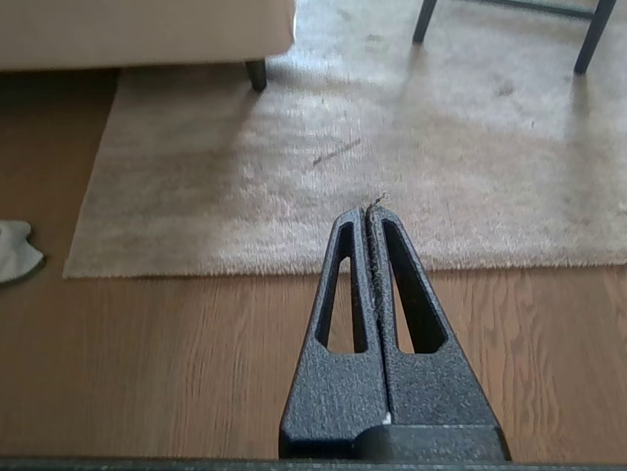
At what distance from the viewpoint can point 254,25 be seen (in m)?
0.75

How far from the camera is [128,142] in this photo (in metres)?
0.92

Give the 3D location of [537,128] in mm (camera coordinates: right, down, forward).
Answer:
(471, -224, 861)

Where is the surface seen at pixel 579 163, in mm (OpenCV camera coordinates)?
(533, -145, 816)

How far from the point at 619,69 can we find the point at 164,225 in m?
1.05

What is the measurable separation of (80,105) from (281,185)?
1.757ft

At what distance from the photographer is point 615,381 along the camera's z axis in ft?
2.10

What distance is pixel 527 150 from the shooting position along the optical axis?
2.752 ft

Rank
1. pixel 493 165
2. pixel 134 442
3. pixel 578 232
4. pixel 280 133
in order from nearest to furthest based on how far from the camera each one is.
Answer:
pixel 134 442 < pixel 578 232 < pixel 493 165 < pixel 280 133

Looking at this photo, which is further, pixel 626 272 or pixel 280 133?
pixel 280 133

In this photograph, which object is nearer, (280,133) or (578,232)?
(578,232)

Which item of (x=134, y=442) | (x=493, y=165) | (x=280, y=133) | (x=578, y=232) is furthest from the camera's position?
(x=280, y=133)

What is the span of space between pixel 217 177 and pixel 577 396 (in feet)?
2.45

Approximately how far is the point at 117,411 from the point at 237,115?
2.035 feet

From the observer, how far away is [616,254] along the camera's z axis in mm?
728

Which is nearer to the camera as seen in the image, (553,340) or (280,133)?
(553,340)

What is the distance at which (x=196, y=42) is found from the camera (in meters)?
0.78

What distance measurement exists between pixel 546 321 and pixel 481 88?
52.7 cm

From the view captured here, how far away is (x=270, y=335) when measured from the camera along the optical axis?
0.72 meters

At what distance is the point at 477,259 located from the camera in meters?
0.74

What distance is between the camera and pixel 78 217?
2.795 ft

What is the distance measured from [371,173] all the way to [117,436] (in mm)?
634

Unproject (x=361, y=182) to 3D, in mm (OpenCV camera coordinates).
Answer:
(95, -104, 832)
